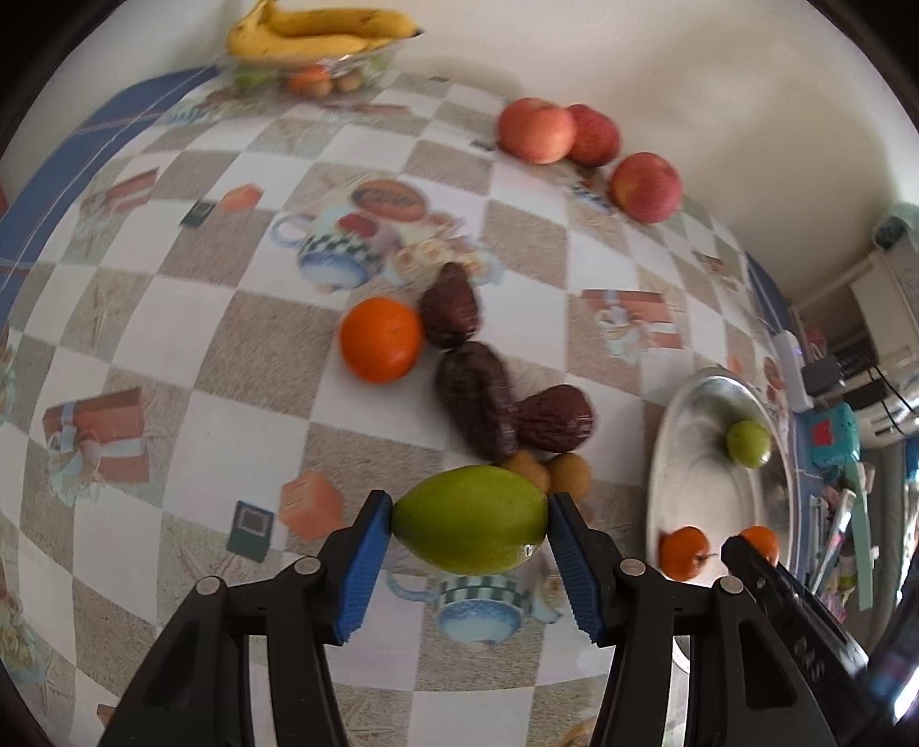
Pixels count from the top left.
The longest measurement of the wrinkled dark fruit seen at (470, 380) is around 5.4 centimeters.
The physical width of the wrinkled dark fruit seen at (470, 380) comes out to 3.0 centimeters.
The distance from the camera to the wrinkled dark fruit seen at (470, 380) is 14.8 centimeters.
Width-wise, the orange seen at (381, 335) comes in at 3.7 centimeters.
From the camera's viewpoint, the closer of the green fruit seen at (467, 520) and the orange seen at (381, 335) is the green fruit.
